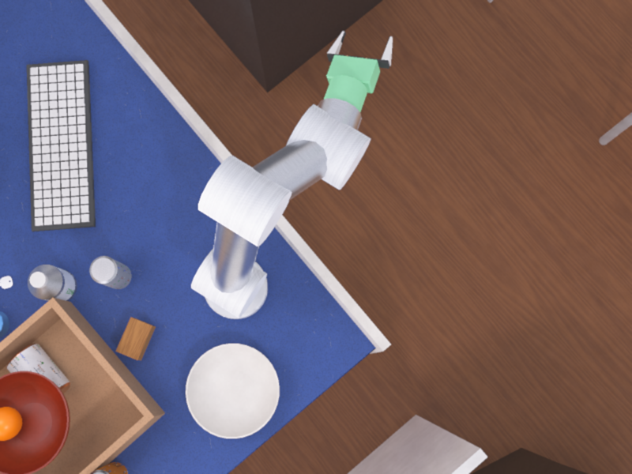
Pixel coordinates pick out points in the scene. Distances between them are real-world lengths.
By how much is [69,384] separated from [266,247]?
47.6cm

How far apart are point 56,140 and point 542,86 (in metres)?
1.644

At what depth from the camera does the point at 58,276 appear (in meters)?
1.668

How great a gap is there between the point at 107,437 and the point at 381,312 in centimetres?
116.2

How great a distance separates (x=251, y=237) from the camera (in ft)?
4.218

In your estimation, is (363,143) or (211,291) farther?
(211,291)

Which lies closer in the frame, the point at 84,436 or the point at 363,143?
the point at 363,143

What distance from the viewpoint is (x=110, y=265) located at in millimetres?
1646

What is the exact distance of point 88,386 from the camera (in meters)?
1.742

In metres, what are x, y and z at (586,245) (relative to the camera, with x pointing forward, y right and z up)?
(2.724, 0.853, -0.026)

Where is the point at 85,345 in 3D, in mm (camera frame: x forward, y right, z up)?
(1638, -437, -206)

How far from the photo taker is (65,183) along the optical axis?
1.789 meters

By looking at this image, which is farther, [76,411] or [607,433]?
[607,433]

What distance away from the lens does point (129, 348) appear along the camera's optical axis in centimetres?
172.0

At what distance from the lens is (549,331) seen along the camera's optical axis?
2685 mm

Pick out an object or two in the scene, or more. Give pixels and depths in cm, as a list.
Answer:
- can (110, 272): 164.4 cm
- keyboard (60, 146): 180.1 cm

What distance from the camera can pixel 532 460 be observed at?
239.9 cm

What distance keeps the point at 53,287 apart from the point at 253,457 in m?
1.174
